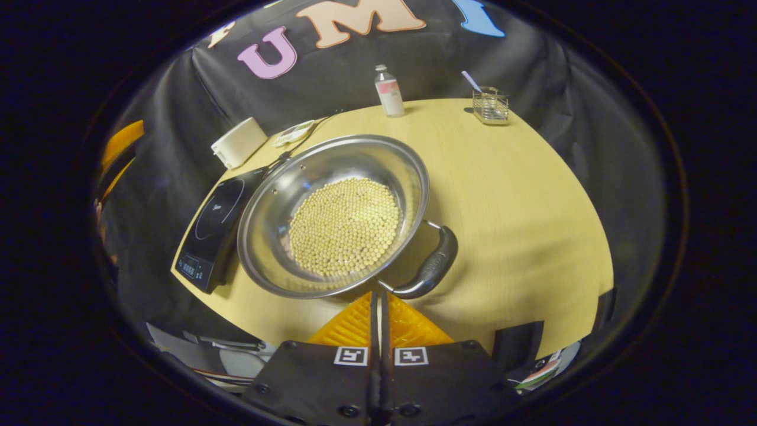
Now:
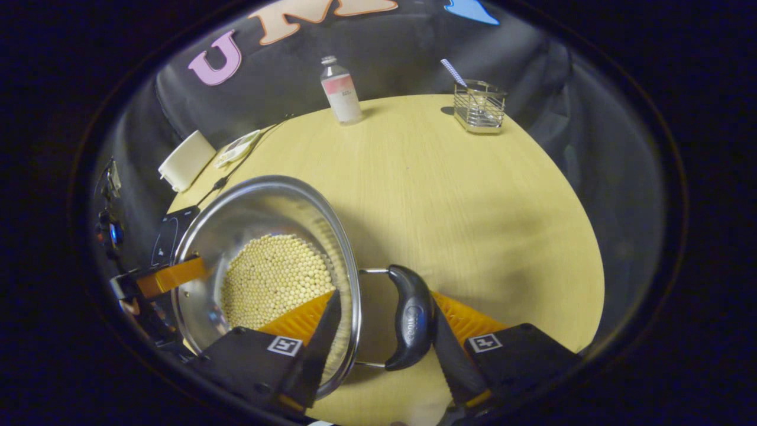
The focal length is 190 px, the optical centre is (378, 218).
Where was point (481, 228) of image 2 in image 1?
[492, 175]
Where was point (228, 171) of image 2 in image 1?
[289, 148]
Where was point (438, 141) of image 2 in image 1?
[462, 129]
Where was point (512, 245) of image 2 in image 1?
[514, 185]
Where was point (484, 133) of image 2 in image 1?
[495, 124]
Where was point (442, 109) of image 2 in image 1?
[465, 109]
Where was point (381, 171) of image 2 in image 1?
[425, 145]
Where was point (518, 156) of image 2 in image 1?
[520, 139]
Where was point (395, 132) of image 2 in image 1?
[432, 124]
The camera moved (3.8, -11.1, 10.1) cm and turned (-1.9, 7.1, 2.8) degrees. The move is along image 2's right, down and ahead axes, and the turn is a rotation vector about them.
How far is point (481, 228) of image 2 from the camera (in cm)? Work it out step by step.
In image 1: (492, 175)
Lens distortion: too large to triangulate
Estimated depth ~ 18.9 cm
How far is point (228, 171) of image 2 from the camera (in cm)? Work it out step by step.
In image 1: (289, 148)
Lens distortion: too large to triangulate
Estimated depth ~ 38.8 cm
